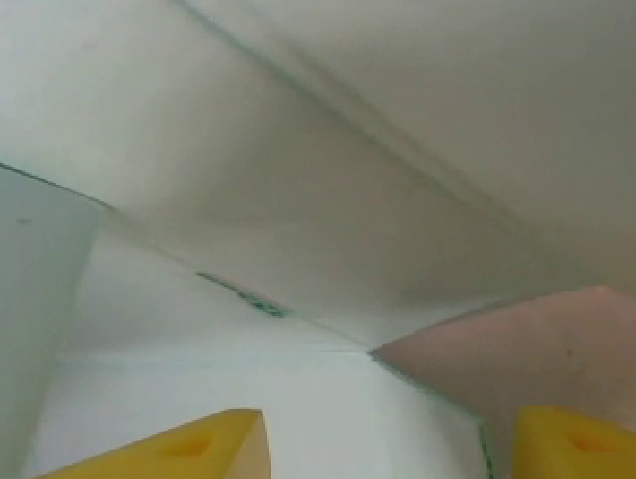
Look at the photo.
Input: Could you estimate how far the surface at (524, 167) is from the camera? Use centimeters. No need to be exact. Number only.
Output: 11
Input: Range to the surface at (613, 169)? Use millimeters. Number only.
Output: 101
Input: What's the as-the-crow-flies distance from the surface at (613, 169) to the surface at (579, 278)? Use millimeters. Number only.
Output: 18
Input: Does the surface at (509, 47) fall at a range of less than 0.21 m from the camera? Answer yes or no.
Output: Yes.
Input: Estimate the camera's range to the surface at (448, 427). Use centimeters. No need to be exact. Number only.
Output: 12
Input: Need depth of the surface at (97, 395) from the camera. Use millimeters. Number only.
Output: 203
